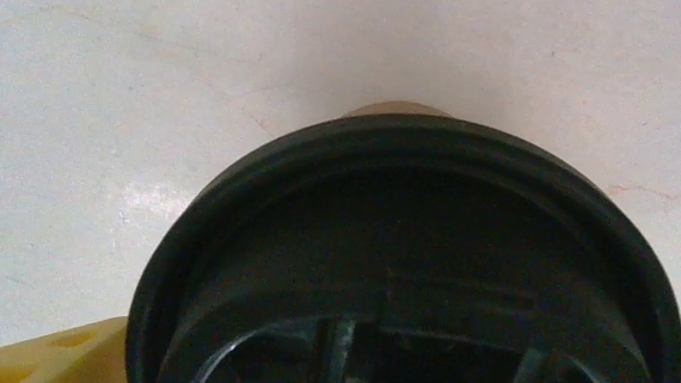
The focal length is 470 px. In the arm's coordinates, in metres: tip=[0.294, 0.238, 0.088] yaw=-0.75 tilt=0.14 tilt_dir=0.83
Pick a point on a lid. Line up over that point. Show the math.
Lid: pixel (406, 283)
Spot straight below the gripper: (386, 203)
Gap right in the image ~ 0.002 m
Gap up in the image ~ 0.033 m (as if seen from straight overhead; perspective puts the point's pixel below the landing spot)
Image right, in the arm's axes = (cos(yaw), sin(yaw)) = (cos(-0.75), sin(-0.75)) = (0.732, -0.682)
Image up, in the arm's axes = (-sin(yaw), cos(yaw)) = (0.682, 0.732)
Move = gap right * image right + gap up * image up = 0.002 * (0.732, -0.682) + 0.033 * (0.682, 0.732) = (0.024, 0.023) m
Goal = tip + move = (0.294, 0.238) + (0.024, 0.023) = (0.318, 0.261) m
Distance to move = sqrt(0.024**2 + 0.023**2) = 0.033 m
Already lined up (within 0.02 m)? 0.033 >= 0.02, so no
